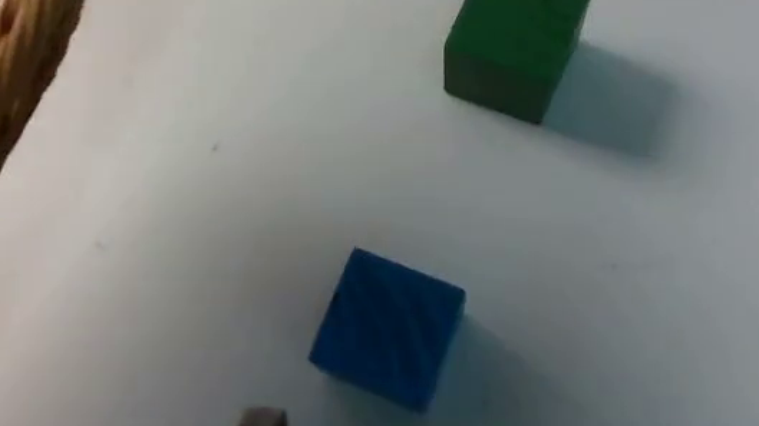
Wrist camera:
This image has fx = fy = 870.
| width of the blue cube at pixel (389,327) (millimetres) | 51 |
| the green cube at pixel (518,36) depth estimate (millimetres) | 389 |
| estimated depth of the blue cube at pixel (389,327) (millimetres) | 353 |
